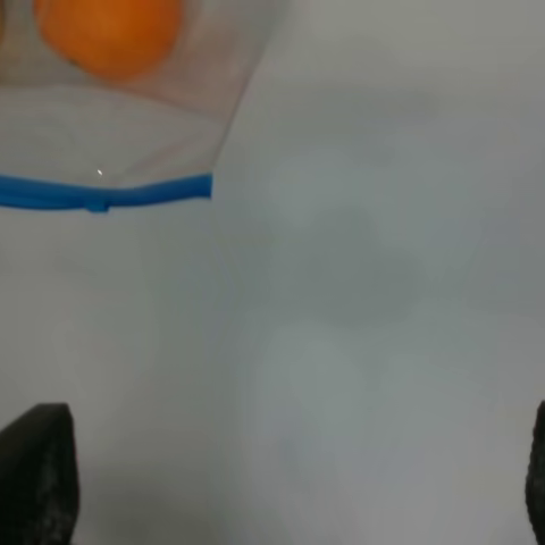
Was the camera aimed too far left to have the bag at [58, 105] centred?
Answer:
No
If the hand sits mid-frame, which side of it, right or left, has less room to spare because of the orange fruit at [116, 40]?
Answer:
Left
